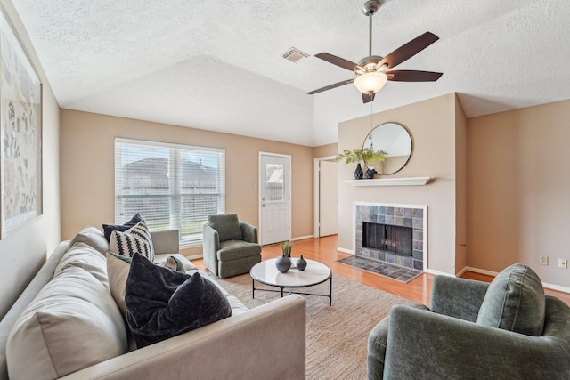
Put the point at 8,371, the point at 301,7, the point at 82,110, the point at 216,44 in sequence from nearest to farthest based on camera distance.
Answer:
1. the point at 8,371
2. the point at 301,7
3. the point at 216,44
4. the point at 82,110

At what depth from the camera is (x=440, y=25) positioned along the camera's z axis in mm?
2375

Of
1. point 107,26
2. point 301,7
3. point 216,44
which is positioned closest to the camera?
point 107,26

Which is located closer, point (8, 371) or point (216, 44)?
point (8, 371)

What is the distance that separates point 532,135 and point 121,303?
186 inches

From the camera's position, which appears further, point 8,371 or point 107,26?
point 107,26

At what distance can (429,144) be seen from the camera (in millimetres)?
3545

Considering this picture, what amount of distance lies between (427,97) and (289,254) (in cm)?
297

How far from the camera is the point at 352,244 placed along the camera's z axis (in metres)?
4.53

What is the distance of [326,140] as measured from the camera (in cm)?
568

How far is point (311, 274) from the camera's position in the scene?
257cm

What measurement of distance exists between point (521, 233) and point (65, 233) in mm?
6090

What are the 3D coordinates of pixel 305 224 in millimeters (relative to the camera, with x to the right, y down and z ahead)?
(496, 860, 6070)

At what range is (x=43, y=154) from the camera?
1971 millimetres

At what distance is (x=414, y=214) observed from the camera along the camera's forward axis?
369 centimetres

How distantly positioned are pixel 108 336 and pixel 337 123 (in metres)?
4.67

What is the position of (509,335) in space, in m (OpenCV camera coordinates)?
(0.94, 0.61, 1.03)

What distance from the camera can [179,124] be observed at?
409 cm

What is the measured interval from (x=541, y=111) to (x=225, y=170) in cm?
474

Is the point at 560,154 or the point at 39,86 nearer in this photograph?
the point at 39,86

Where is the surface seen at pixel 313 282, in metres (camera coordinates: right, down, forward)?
(0.28, 0.90, 2.38)

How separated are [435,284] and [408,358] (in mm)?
680

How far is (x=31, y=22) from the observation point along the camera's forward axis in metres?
1.50
